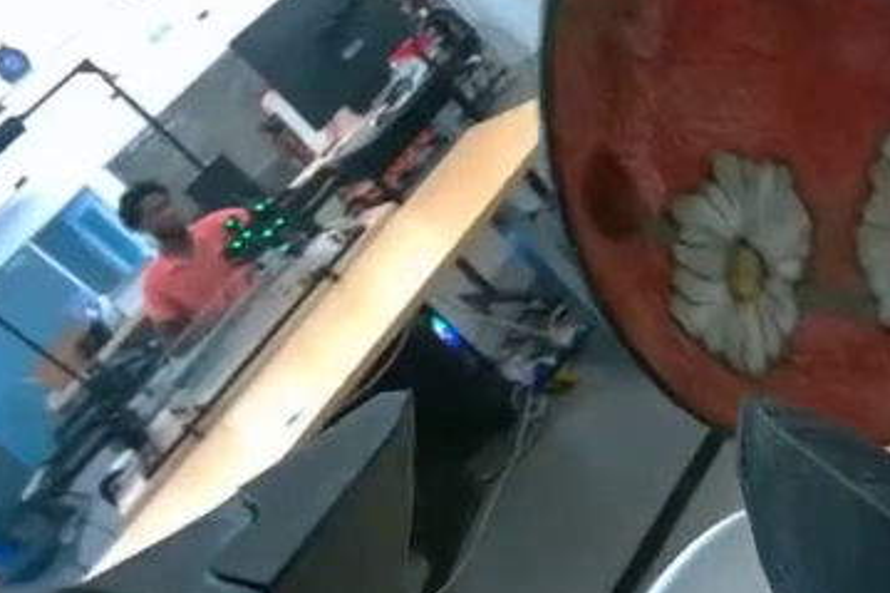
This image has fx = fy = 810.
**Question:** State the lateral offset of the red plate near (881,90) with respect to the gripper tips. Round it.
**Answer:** About 12 cm right, I think.

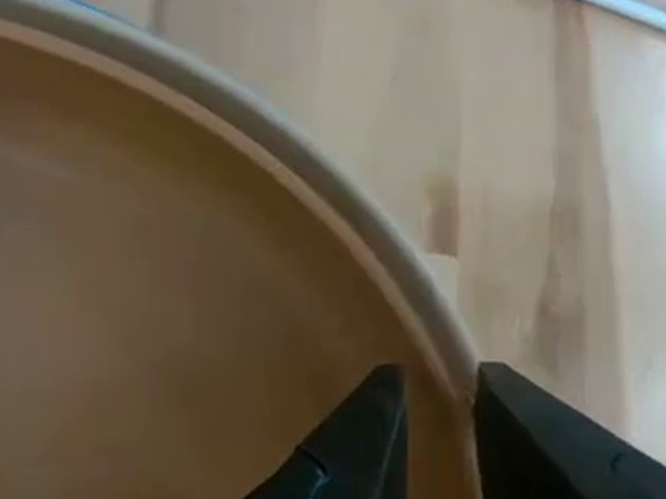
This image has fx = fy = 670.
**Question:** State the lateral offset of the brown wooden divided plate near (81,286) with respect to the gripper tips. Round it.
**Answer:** About 7 cm left, I think.

